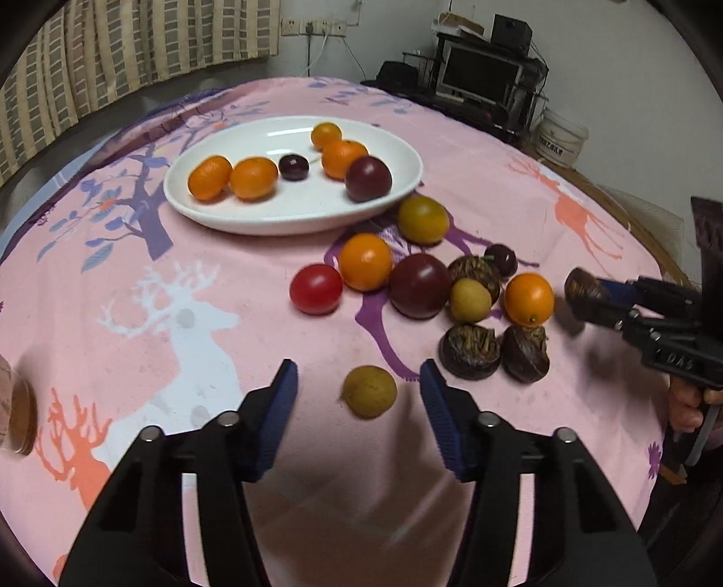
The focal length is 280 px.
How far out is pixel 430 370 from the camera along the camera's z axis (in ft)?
0.353

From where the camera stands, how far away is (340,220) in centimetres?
18.0

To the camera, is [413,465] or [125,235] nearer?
[413,465]

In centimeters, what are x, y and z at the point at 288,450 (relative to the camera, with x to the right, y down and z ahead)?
(-3.3, 7.4, 11.6)

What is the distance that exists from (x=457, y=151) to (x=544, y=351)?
32.6cm

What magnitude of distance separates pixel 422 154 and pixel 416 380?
0.993 ft

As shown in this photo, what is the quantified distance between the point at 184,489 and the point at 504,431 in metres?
0.142

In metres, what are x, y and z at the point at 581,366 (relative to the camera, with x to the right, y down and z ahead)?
(0.166, 0.052, 0.153)

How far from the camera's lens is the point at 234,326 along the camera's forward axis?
15.5 cm

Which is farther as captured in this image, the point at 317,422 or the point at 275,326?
the point at 275,326

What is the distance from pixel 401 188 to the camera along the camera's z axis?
9.20 inches

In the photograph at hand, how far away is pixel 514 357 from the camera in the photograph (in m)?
0.139

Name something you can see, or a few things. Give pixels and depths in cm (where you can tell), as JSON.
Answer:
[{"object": "white oval plate", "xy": [298, 211]}, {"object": "small yellow-brown fruit", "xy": [369, 390], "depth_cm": 11.9}]

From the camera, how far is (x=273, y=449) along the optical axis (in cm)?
7.8

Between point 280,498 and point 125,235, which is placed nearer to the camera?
point 280,498

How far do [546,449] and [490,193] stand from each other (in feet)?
0.971

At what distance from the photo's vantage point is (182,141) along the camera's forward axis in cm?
32.0

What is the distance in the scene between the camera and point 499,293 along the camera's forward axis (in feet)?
0.575
